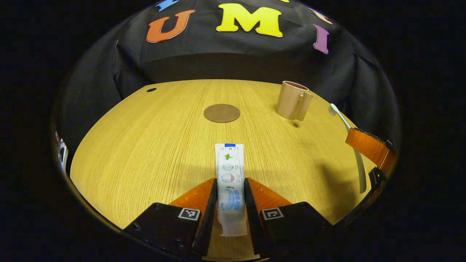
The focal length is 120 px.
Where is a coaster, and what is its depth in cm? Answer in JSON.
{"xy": [221, 113], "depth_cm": 29.5}
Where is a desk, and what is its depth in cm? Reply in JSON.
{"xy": [153, 145], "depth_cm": 19.6}
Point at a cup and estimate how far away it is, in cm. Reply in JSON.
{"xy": [293, 100], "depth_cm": 24.9}
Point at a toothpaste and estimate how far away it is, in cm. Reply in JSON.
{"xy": [229, 182], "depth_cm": 12.8}
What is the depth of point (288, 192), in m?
0.140
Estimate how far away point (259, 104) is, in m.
0.350
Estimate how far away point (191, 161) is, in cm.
18.0
